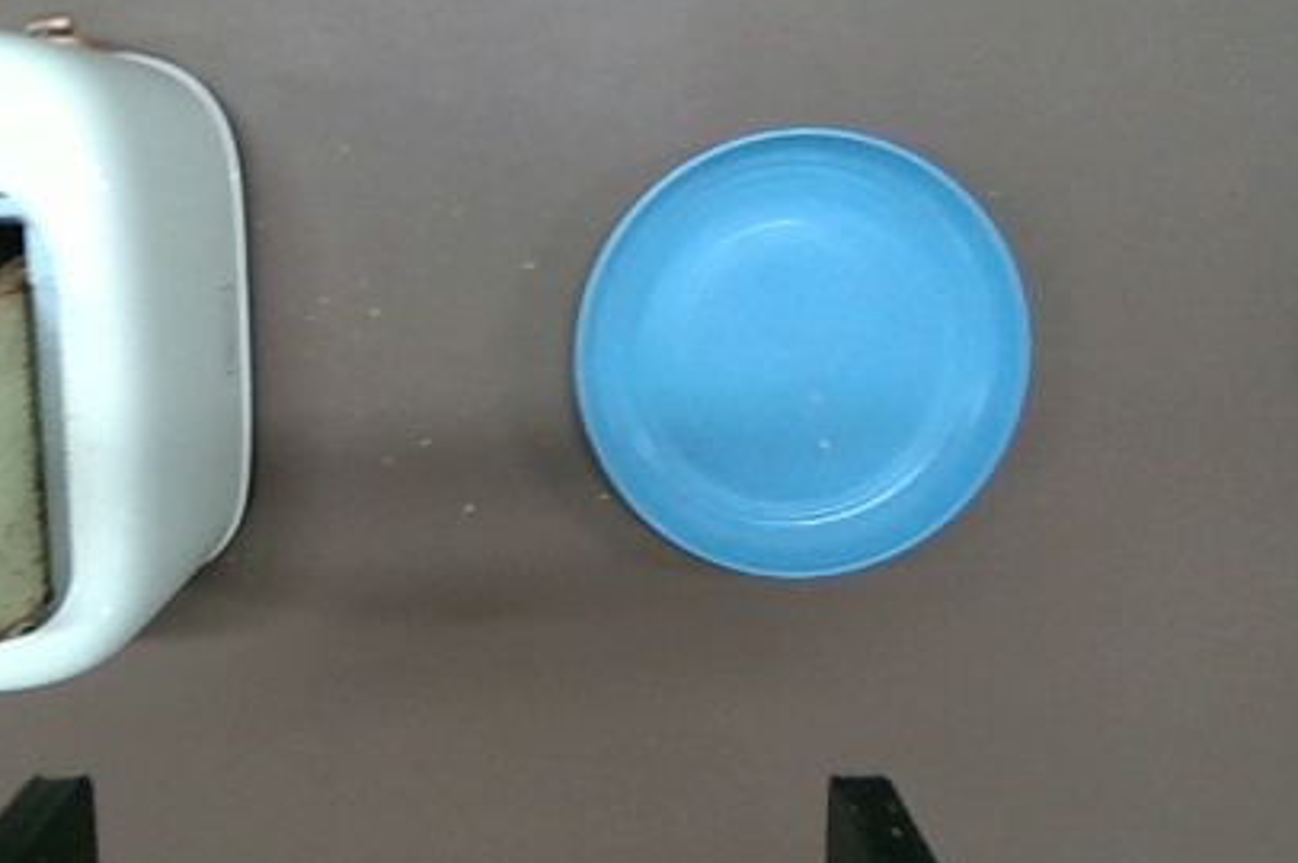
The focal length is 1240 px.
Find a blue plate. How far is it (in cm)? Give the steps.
Position in the image: (800, 327)
Opposite edges: (577, 353), (1027, 353)
Size in the image = 1027 - 577 = 450 px
Physical size: about 19.8 cm
Depth = focal length * physical size / size in the image = 1240 * 19.8 / 450 = 54.6 cm
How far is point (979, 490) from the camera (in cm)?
57.5
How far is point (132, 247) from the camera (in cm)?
41.1
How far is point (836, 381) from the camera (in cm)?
56.1
